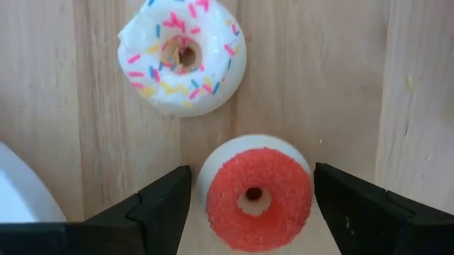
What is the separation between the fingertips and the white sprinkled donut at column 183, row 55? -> Roughly 5.9 centimetres
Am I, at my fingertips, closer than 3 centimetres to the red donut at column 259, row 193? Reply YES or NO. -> YES
